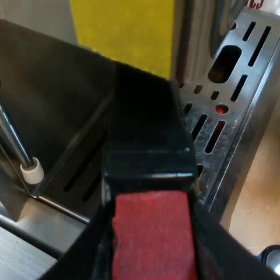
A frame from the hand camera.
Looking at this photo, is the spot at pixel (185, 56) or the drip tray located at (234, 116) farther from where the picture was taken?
the drip tray located at (234, 116)
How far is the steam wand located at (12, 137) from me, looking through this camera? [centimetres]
about 20.0 cm
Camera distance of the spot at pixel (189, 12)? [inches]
about 2.5 in
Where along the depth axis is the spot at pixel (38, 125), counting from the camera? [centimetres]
about 22.8 cm
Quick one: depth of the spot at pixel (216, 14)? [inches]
about 2.7 in
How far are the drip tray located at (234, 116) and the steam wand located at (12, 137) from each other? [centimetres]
about 18.2 cm
